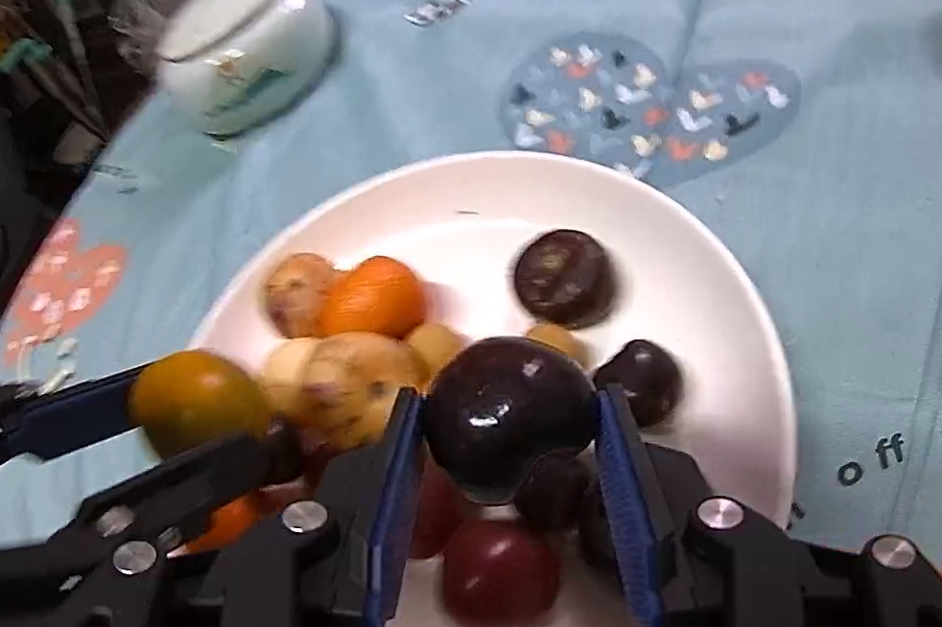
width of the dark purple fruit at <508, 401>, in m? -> 0.034 metres
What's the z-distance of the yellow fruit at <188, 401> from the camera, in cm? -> 13.6 centimetres
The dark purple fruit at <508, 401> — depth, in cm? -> 11.0 centimetres
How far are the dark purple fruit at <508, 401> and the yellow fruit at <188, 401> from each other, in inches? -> 3.5 inches
